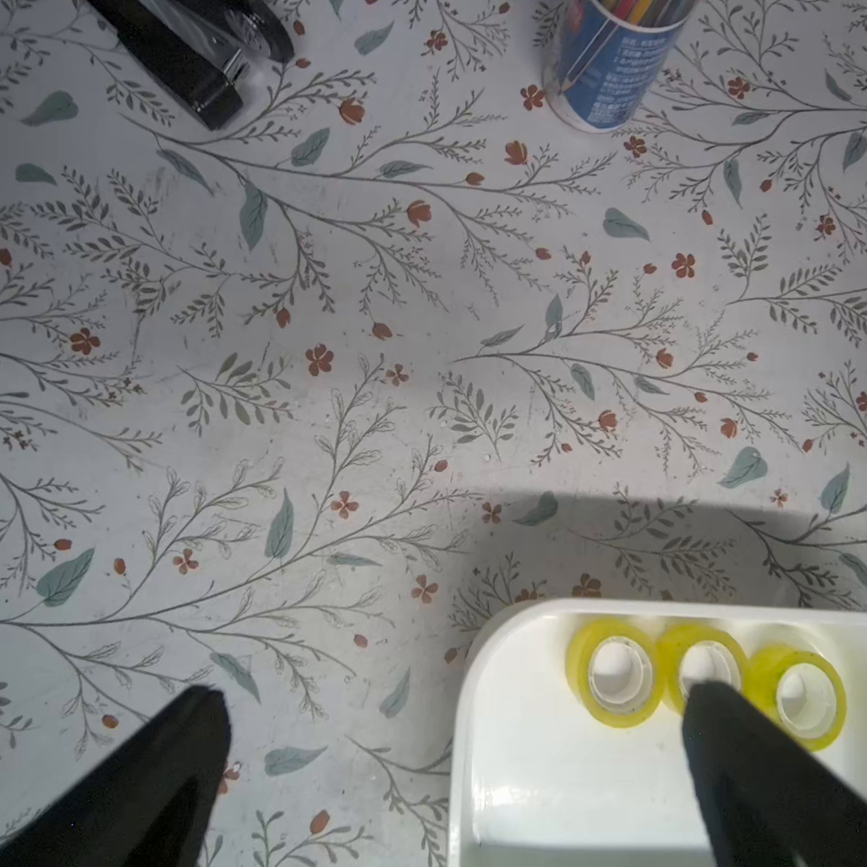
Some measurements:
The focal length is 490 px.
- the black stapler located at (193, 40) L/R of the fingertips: left
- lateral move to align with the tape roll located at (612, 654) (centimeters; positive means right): 9
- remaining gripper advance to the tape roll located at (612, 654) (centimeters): 13
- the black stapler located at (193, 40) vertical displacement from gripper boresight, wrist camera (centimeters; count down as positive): -15
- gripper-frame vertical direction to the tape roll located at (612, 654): down
